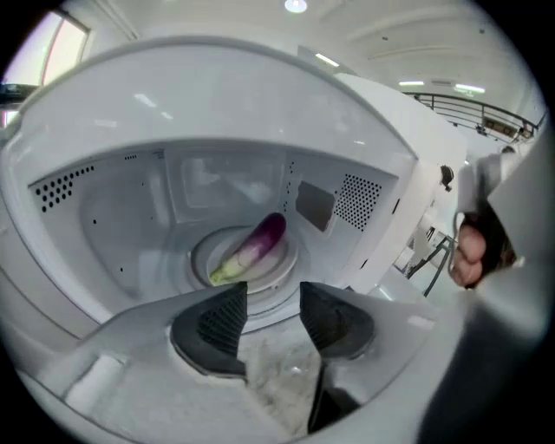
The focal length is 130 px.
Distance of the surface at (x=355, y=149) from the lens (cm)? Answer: around 6.9 centimeters
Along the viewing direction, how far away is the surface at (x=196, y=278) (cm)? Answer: around 17.0 centimeters
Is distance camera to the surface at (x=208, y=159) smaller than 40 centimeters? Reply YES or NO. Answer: YES
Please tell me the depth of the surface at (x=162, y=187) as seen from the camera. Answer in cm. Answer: around 21.5 centimeters
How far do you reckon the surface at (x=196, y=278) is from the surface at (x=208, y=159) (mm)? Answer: around 246 millimeters
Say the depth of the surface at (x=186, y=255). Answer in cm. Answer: around 20.3 centimeters
